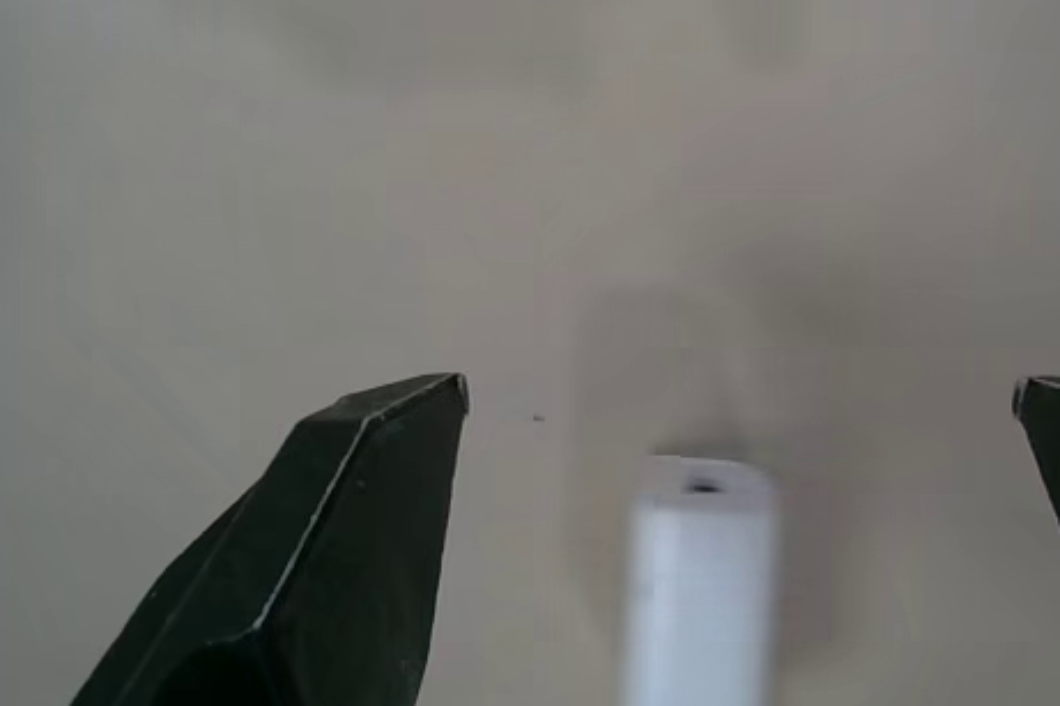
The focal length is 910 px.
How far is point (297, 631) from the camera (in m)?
0.06
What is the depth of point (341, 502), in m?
0.07
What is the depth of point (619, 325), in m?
0.18
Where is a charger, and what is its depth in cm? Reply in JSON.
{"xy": [697, 633], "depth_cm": 14.6}
